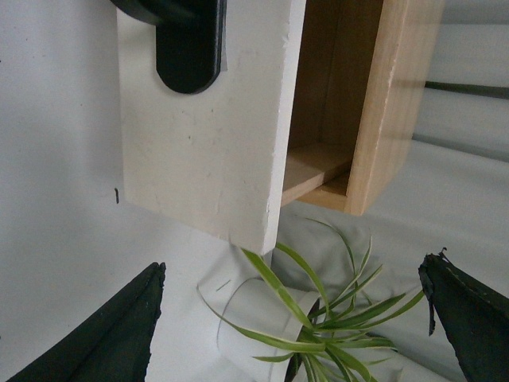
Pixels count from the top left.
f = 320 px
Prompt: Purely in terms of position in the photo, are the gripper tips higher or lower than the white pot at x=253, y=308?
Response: higher

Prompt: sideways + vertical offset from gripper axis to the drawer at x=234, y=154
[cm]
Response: 1.5 to the left / 2.7 up

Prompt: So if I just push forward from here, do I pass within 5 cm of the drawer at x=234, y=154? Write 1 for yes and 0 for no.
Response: 1

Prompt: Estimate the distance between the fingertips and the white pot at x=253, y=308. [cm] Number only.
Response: 41.8

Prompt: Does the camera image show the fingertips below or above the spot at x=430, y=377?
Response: above

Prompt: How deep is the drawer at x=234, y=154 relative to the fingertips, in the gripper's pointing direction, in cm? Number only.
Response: 2.7

